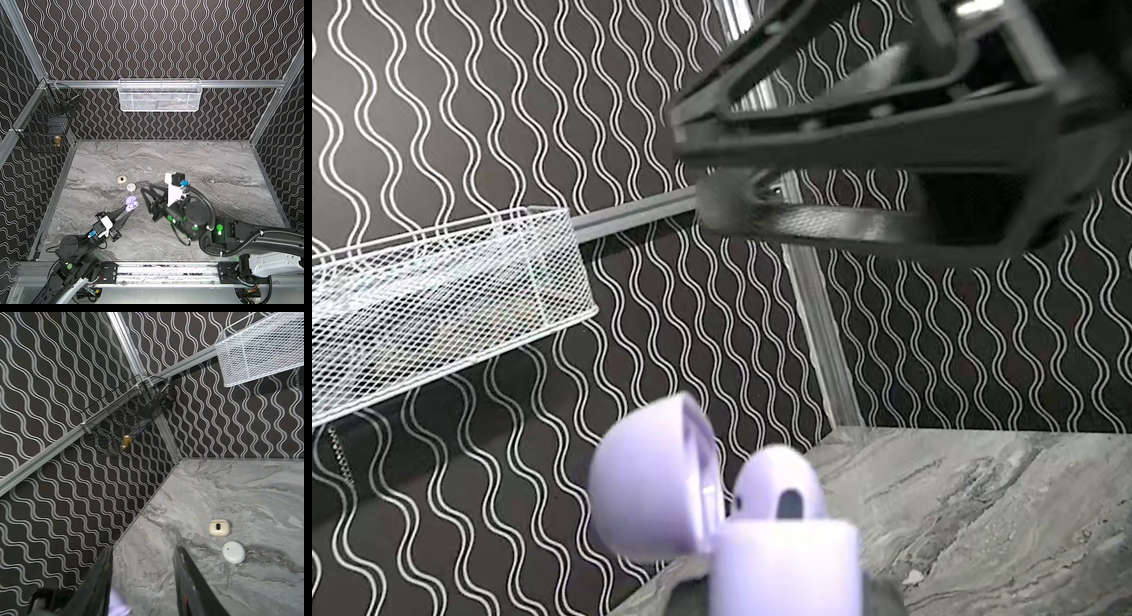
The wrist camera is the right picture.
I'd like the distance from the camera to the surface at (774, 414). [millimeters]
1017 millimeters
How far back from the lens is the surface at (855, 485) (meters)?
0.843 meters
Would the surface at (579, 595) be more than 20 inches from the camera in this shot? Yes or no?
yes
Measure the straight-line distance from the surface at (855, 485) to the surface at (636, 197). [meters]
0.460 meters
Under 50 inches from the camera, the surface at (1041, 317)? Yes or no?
yes
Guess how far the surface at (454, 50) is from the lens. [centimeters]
75.7 centimeters
